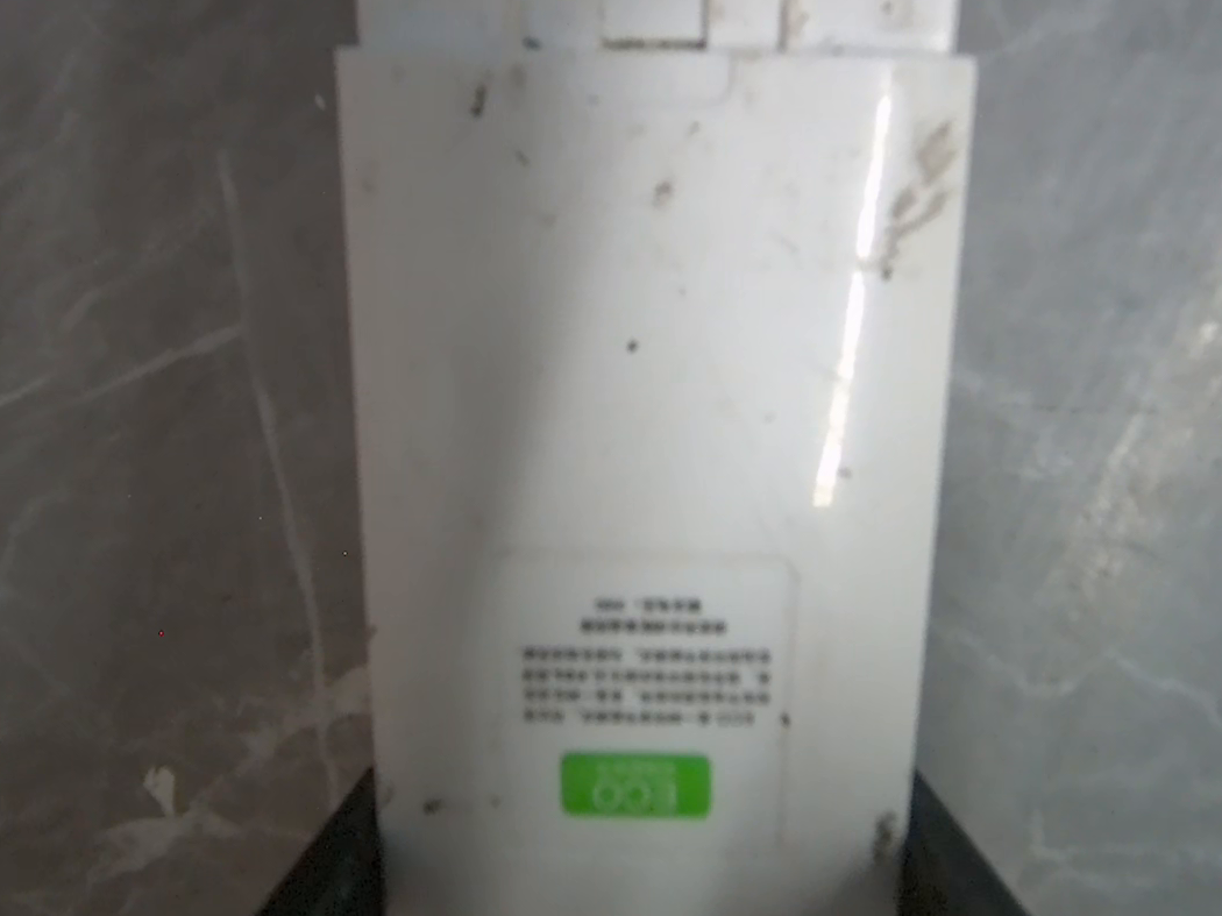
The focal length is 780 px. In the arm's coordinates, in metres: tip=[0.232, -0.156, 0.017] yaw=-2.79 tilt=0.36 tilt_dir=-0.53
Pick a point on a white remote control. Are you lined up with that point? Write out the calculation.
White remote control: pixel (641, 400)
Going straight down, the gripper lands at: (634, 812)
Error right in the image ≈ 0.004 m
Error up in the image ≈ 0.052 m
Image right, in the arm's axes = (cos(yaw), sin(yaw)) = (cos(-2.79), sin(-2.79)) = (-0.939, -0.344)
Image up, in the arm's axes = (-sin(yaw), cos(yaw)) = (0.344, -0.939)
Move = error right × image right + error up × image up = 0.004 × (-0.939, -0.344) + 0.052 × (0.344, -0.939) = (0.014, -0.050) m
New position = tip + move = (0.232, -0.156) + (0.014, -0.050) = (0.246, -0.206) m
Length of the move = √(0.014² + (-0.050)²) = 0.052 m
Lined up (within 0.02 m)? 0.052 ≥ 0.02, so no
